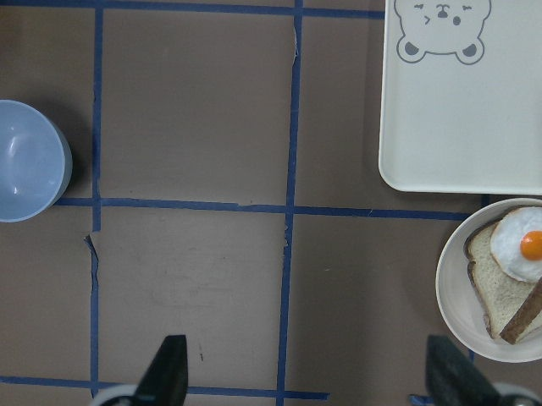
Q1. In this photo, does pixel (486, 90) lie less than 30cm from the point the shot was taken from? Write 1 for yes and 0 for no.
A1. 0

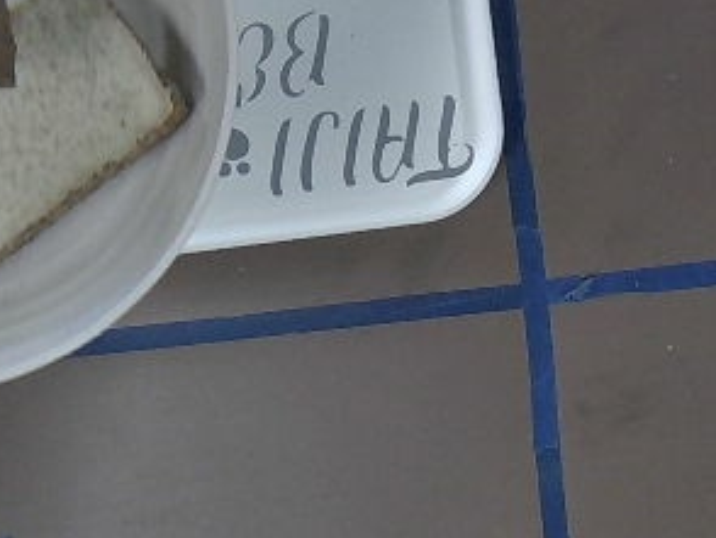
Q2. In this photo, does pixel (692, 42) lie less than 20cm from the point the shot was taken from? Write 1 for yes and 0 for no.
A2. 0

